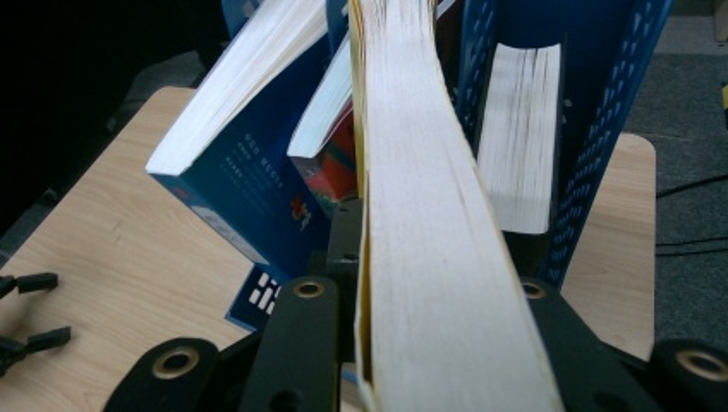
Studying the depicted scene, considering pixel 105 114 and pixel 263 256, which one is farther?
pixel 105 114

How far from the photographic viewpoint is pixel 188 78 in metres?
1.768

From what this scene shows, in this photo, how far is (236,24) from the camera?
0.264 m

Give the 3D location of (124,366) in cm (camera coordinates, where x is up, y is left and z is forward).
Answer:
(-18.2, 27.0, 41.9)

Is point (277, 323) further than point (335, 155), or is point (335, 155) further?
point (335, 155)

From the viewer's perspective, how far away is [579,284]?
35.7cm

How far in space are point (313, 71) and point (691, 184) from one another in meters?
1.163

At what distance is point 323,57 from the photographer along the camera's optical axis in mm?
251

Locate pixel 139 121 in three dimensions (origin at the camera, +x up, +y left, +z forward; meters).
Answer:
(0.152, 0.402, 0.668)

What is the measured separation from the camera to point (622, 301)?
34.0 centimetres

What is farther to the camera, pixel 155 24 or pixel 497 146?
pixel 155 24

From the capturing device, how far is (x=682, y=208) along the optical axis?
963 mm

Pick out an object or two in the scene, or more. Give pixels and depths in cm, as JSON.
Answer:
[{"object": "file", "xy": [618, 129], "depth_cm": 19.0}]

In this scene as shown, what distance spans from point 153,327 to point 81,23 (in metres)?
1.434

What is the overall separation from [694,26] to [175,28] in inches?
79.57

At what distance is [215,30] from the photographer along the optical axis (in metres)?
1.570

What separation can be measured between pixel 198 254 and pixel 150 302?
7.8 centimetres

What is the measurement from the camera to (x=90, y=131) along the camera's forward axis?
60.76 inches
